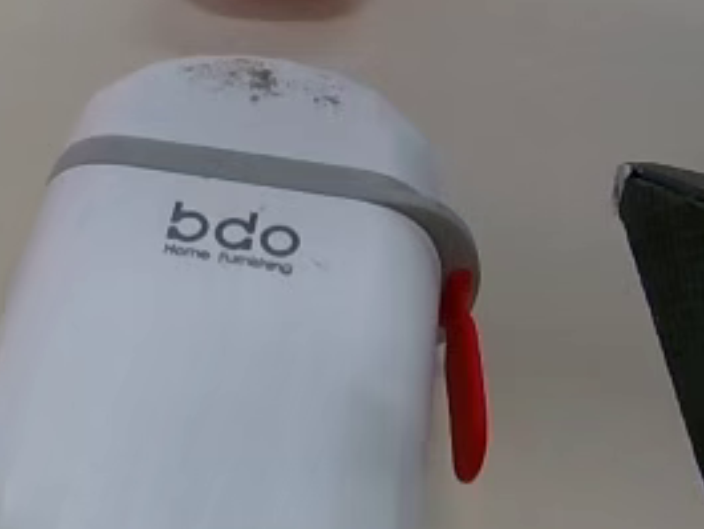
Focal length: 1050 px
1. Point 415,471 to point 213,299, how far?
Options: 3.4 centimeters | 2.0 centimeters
3.4 centimeters
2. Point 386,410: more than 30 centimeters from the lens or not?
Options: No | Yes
No
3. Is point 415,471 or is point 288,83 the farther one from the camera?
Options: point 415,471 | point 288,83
point 288,83
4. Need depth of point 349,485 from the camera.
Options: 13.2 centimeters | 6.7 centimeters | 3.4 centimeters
13.2 centimeters
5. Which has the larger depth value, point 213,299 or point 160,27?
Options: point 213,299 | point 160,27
point 160,27
